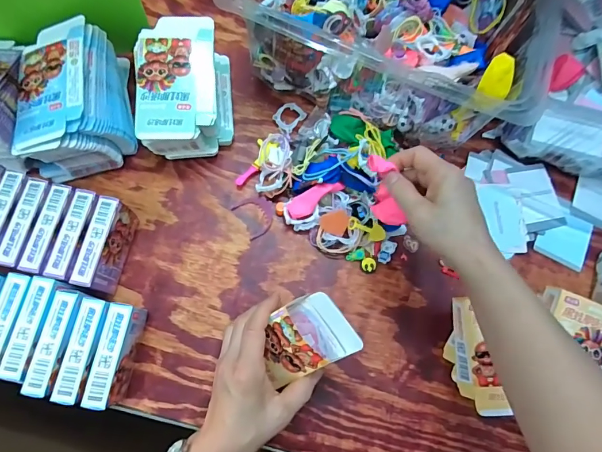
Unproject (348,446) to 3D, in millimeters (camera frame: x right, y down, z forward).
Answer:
(50, 232, 413)

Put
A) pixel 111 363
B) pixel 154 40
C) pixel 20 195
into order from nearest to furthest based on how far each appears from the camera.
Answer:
pixel 111 363 → pixel 20 195 → pixel 154 40

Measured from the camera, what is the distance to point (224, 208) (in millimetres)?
476

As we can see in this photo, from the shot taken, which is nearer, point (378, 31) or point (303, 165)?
point (303, 165)

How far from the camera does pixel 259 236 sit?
0.477 m

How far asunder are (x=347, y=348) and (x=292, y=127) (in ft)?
0.963

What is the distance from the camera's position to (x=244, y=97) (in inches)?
20.86

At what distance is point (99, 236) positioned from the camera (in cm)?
39.0

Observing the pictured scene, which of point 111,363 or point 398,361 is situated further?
point 398,361

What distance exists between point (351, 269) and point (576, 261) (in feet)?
0.971

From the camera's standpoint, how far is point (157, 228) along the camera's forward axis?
1.529 feet

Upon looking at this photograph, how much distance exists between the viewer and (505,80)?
416 millimetres

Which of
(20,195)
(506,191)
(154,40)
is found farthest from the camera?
(506,191)

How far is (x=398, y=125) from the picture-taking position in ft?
1.686

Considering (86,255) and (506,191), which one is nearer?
(86,255)

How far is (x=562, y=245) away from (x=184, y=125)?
1.621 feet

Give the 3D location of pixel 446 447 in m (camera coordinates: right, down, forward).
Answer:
(0.155, 0.236, 0.419)

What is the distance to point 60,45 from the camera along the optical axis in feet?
1.399

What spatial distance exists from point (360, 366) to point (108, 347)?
0.259 m

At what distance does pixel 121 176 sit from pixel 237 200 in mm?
144

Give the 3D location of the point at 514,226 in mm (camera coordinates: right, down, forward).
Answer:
(272, 0, 500)

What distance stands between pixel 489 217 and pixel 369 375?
0.249 m

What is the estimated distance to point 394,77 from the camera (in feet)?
1.615
